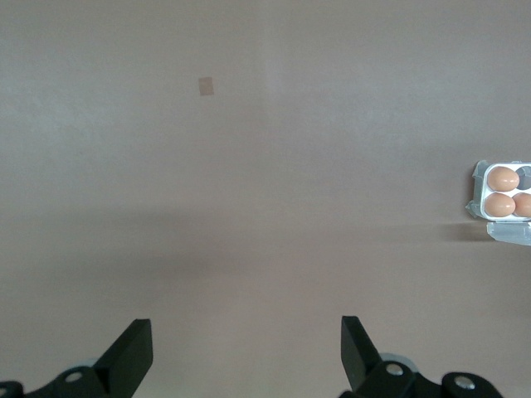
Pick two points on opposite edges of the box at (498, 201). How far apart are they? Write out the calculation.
Actual span ≈ 12.9 cm
Edges: (498, 163), (498, 240)
Span in pixels = 240 - 163 = 77 px
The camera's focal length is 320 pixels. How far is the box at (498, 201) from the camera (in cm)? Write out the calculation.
Distance from the camera = focal length * actual span / span in pixels = 320 * 12.9 / 77 = 53.6 cm
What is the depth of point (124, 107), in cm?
55.5
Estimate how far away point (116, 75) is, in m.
0.547
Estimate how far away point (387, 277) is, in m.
0.605
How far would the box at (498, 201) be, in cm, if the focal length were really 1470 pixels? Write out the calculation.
Distance from the camera = focal length * actual span / span in pixels = 1470 * 12.9 / 77 = 246.3 cm
